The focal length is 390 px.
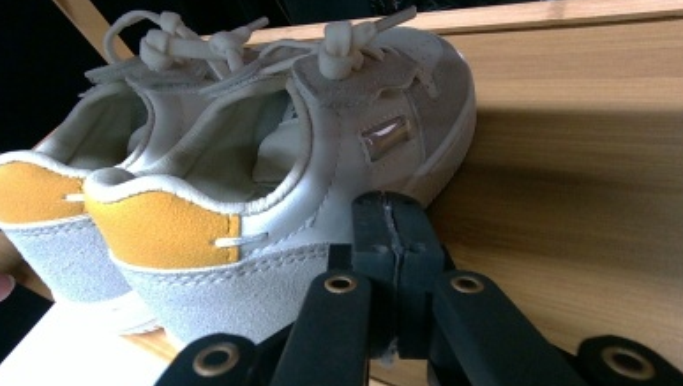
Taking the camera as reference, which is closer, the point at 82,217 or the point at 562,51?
the point at 82,217

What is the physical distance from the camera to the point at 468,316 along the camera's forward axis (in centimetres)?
6.1

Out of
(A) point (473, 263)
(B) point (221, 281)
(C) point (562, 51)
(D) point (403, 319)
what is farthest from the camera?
(C) point (562, 51)

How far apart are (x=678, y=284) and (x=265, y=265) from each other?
11.0 cm

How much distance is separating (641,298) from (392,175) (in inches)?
2.94

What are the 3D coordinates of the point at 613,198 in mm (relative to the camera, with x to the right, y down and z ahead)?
(89, 2, 123)

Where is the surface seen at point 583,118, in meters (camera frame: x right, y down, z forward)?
(0.095, -0.029, 0.148)

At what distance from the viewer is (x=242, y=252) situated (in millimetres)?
96

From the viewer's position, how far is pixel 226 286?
9.9 cm

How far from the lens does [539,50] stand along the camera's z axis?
0.18 metres

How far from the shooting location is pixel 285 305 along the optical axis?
0.10 meters

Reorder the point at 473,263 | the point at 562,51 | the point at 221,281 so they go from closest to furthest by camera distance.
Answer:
the point at 221,281
the point at 473,263
the point at 562,51

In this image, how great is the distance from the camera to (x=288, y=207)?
9.3 centimetres

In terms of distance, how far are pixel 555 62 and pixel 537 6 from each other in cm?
5.1

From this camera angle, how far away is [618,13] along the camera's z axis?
179mm

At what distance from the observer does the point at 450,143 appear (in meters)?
0.13

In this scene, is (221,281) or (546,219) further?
(546,219)

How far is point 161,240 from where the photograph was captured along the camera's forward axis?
9.2 centimetres

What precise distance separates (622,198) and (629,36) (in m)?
0.10

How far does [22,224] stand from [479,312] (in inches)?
6.08

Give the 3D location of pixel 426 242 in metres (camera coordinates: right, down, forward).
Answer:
(0.017, 0.010, 0.078)

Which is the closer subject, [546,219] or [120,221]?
[120,221]

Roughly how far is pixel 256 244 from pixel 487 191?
8.8 cm
